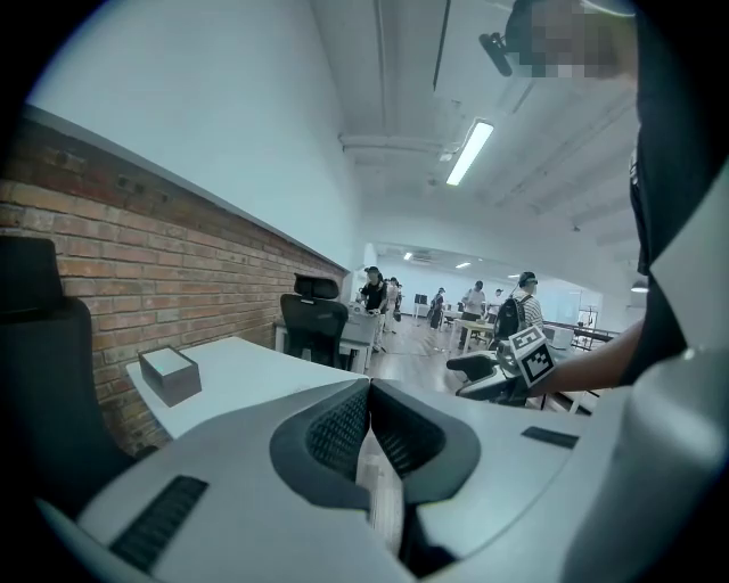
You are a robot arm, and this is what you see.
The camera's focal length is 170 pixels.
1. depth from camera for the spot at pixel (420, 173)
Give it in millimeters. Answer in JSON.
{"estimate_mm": 2456}
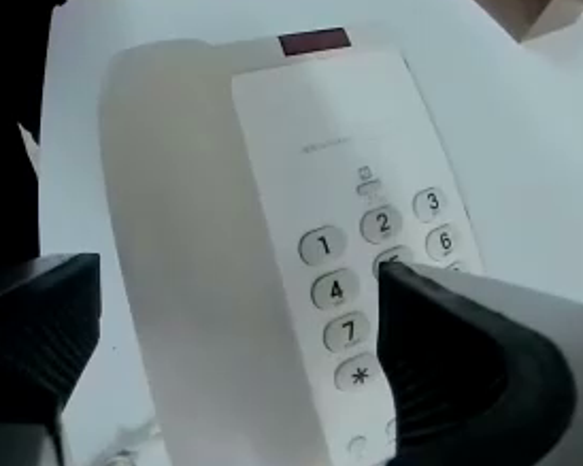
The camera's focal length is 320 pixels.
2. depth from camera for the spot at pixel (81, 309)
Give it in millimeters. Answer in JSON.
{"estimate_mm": 77}
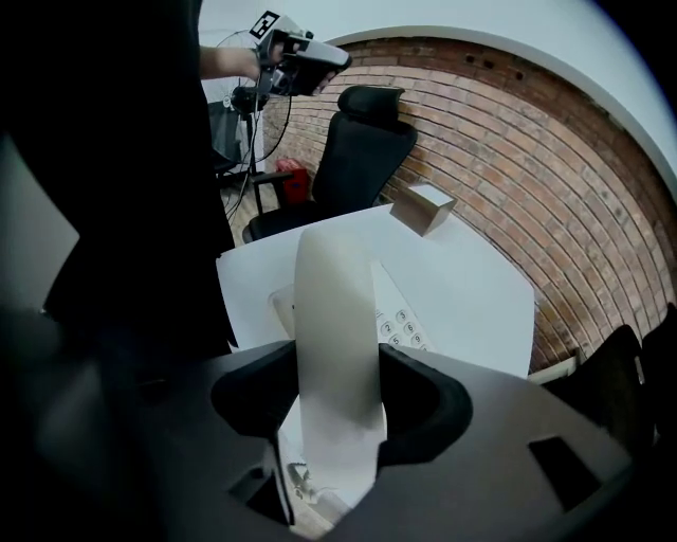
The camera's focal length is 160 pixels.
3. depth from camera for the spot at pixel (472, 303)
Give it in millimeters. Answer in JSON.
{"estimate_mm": 300}
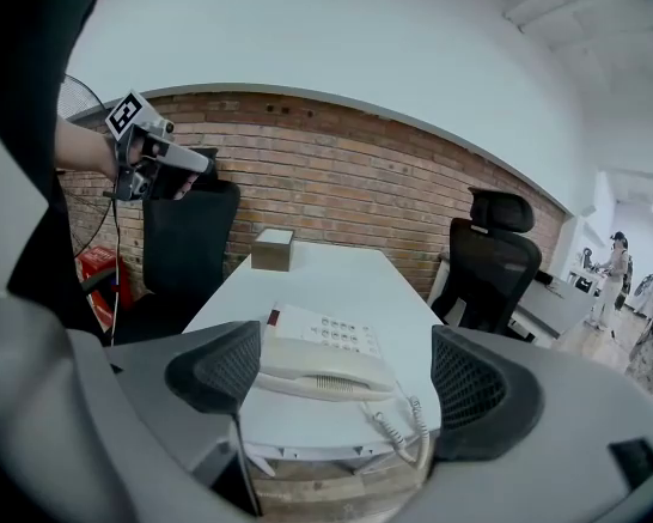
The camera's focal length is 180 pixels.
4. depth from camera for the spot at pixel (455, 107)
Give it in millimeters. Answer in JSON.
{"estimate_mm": 586}
